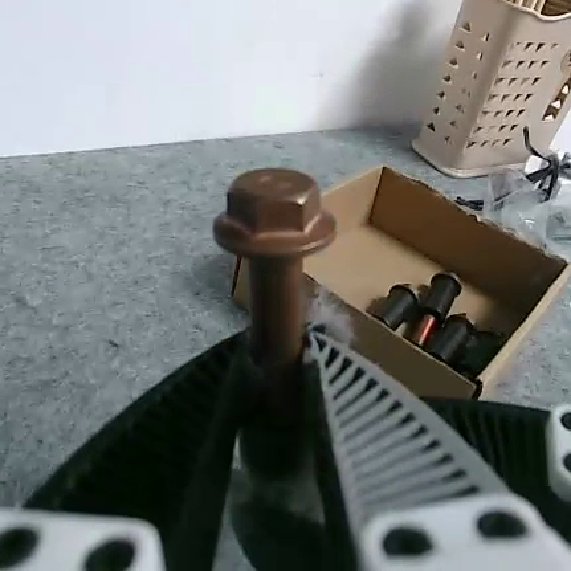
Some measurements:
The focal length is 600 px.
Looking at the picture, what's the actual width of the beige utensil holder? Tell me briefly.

Probably around 5.2 in.

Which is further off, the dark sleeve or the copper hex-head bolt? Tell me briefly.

The dark sleeve, it's more distant.

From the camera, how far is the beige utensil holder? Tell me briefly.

The beige utensil holder sits about 19.9 in away.

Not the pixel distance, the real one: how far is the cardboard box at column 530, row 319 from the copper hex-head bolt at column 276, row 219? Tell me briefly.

~9.5 in

